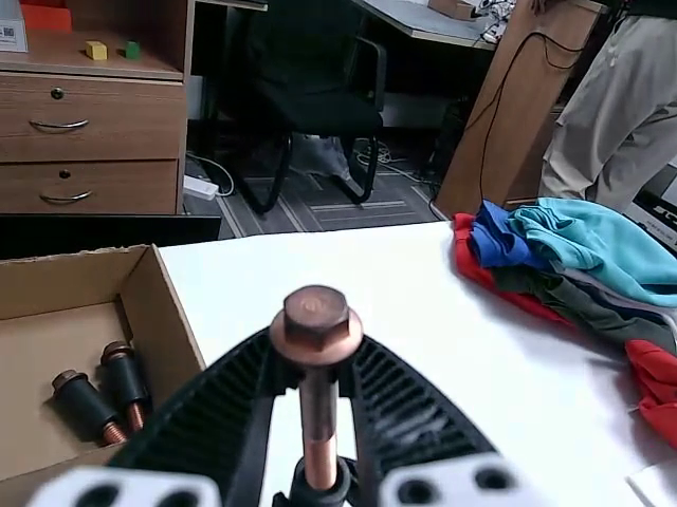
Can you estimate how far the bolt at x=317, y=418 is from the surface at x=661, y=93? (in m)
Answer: roughly 1.825 meters
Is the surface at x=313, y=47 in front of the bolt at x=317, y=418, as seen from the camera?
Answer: no
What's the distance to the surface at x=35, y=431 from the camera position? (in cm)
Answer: roughly 29.4 centimeters
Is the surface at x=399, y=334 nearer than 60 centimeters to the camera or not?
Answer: yes
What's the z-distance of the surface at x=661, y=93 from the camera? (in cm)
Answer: roughly 152.5 centimeters
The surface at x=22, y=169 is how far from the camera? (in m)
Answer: roughly 1.156 meters
